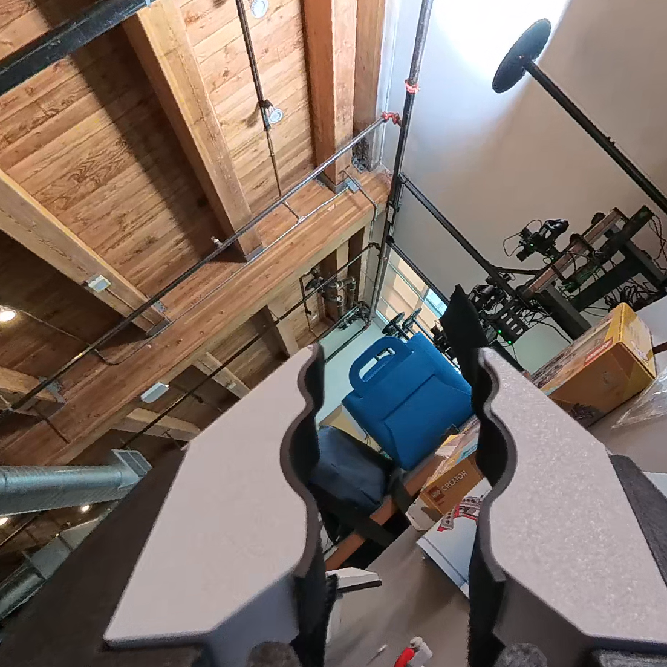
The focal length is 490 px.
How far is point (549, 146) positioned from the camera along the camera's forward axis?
335.2 centimetres

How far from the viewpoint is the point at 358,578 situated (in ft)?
1.311

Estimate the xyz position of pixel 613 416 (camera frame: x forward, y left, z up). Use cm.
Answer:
(38.4, -24.3, -7.4)

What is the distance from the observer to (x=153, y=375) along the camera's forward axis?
16.773 ft

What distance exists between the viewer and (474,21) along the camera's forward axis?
3.330 metres

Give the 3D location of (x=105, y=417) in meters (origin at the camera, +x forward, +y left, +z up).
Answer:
(5.003, 2.155, -0.891)

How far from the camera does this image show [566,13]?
277.6cm

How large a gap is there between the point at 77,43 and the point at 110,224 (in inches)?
77.85

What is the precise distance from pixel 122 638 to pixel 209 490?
27 millimetres

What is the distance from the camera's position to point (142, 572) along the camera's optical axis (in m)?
0.070

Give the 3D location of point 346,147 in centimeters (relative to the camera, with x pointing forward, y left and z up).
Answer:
(459.8, -16.7, 157.7)

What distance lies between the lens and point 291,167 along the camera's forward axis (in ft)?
17.223

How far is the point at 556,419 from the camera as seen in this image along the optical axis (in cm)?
9.7

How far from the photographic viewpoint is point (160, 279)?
5.157 meters

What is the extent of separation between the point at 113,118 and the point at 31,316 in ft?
5.753
